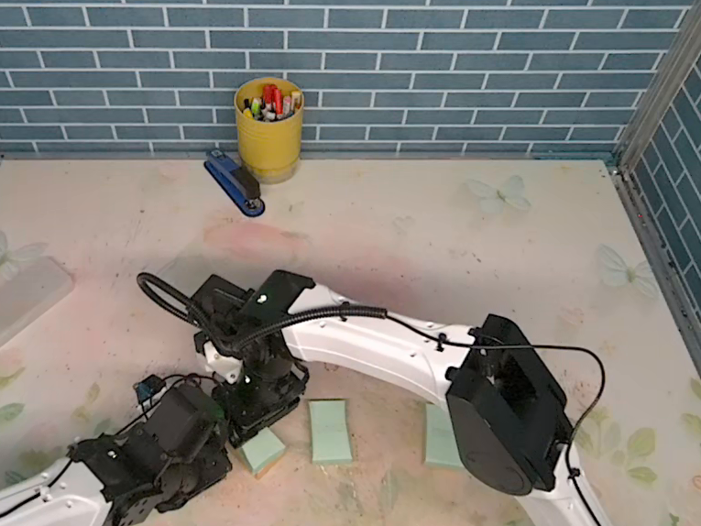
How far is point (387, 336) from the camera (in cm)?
59.7
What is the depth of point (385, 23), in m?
1.06
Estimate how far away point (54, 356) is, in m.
0.98
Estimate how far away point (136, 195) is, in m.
1.19
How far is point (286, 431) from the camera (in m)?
0.91
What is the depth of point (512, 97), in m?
1.18
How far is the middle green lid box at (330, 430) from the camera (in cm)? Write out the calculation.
Physical span ≈ 8.6 cm
Edge pixels: (330, 397), (330, 464)
Span in pixels = 464 - 397 = 67 px
Focal length ≈ 670 px
Distance from the camera = focal length · physical span / span in pixels = 670 · 8.6 / 67 = 86.0 cm
